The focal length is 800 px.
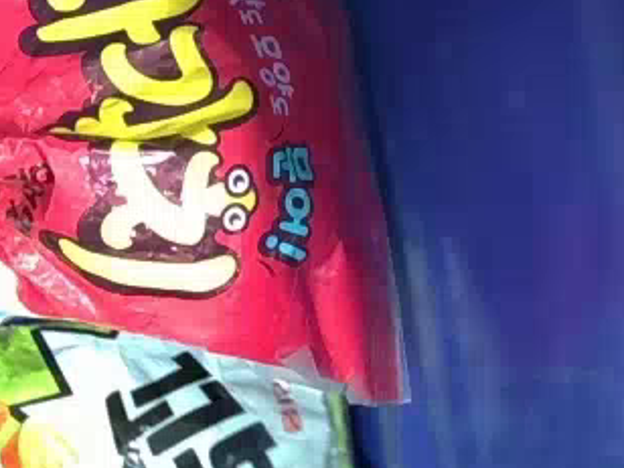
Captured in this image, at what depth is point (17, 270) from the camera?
0.179m

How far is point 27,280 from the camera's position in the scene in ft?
0.592

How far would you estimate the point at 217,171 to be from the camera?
19.5 centimetres

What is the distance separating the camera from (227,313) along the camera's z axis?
19.7 cm
